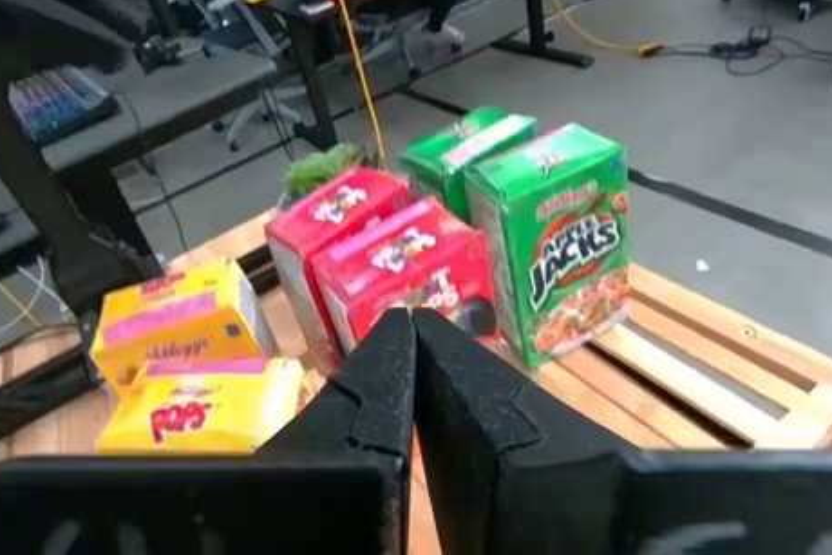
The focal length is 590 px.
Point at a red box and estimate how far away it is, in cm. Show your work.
Location: (411, 264)
Endpoints: (319, 284), (490, 266)
Size in the image = sqrt((490 - 319)**2 + (284 - 266)**2) = 172 px
Physical size ~ 8.0 cm
Distance from the camera = focal length * physical size / size in the image = 590 * 8.0 / 172 = 27.4 cm
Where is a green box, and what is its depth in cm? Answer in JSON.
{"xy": [548, 190], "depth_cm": 28.4}
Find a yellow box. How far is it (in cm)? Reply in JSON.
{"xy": [181, 317], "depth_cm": 26.5}
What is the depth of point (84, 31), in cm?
22.2
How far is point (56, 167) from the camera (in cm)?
93.5
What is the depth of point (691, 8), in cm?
336.7
